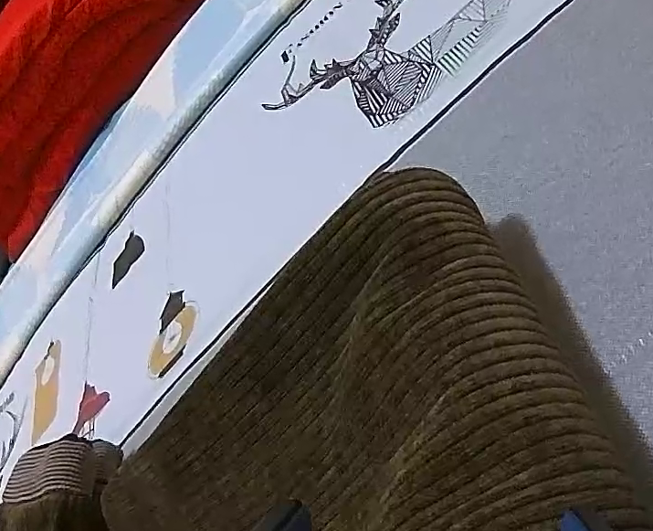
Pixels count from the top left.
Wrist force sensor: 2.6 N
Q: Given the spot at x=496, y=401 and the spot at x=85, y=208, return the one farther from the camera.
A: The spot at x=85, y=208
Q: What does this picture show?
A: A dark olive-brown ribbed garment or piece of cloth lies across a grey surface and a white printed fabric, with a red cloth in the corner.
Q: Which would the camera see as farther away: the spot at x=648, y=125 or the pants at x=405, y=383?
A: The spot at x=648, y=125
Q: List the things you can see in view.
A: A brown ribbed cloth item, a grey surface, a white fabric with a geometric deer and hanging tag-like prints, a pale blue patterned strip, and a red cloth.
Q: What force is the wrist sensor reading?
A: The wrist force sensor reads 2.6 N.
